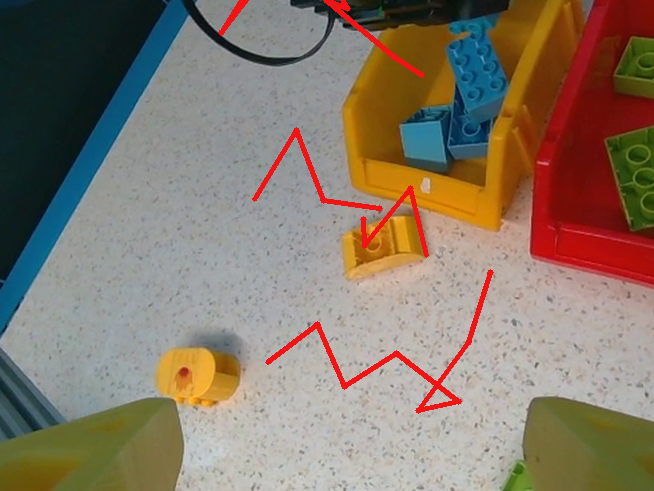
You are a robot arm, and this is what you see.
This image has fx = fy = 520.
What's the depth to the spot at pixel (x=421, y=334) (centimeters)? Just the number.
36.2
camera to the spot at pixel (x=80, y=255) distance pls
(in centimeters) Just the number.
59.6
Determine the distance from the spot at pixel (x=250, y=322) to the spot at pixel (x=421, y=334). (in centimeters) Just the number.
15.2
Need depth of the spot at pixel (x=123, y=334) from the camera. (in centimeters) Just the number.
51.4
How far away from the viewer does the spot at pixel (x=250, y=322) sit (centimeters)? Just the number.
44.2
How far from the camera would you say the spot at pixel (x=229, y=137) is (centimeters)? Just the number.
53.8
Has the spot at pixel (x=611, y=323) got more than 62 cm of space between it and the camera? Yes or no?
No
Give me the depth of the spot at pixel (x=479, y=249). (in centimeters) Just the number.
36.2
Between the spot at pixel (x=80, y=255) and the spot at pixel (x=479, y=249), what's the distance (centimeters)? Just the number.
45.0
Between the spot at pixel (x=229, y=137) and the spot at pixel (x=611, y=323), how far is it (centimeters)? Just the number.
39.0
